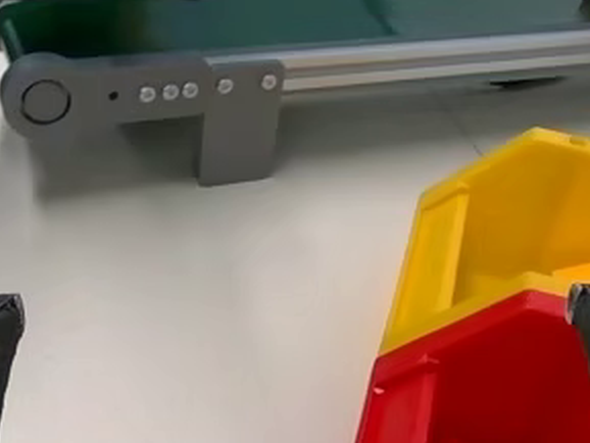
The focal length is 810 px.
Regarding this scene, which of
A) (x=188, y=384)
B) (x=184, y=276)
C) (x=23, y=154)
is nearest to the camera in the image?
(x=188, y=384)

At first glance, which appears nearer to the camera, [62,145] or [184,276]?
[184,276]

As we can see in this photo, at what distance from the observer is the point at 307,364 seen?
0.319 meters

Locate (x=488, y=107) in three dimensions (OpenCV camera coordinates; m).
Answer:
(0.125, -0.074, 0.539)

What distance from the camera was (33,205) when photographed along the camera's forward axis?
1.248 ft

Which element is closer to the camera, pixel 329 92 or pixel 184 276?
pixel 184 276

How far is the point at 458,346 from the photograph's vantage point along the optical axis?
0.845ft

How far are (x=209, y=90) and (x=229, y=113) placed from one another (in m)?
0.017

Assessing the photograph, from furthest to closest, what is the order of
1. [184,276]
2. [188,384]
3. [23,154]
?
[23,154] → [184,276] → [188,384]

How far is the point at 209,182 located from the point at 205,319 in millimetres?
100

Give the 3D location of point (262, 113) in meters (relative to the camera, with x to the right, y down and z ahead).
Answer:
(-0.017, -0.054, 0.405)

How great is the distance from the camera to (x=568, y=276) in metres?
0.355

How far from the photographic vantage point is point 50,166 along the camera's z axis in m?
0.410

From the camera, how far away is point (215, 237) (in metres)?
0.381

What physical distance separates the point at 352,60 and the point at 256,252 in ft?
0.382

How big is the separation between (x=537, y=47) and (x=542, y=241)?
16.2 cm

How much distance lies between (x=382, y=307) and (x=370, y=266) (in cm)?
2.9

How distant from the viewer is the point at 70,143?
0.429 meters

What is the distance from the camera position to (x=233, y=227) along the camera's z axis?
0.389 metres

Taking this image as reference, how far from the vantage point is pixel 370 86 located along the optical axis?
442 mm

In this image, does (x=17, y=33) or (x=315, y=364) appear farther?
(x=17, y=33)

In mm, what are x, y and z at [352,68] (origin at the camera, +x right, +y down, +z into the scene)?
(29, -79, 423)

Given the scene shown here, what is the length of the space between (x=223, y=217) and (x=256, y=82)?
68 millimetres
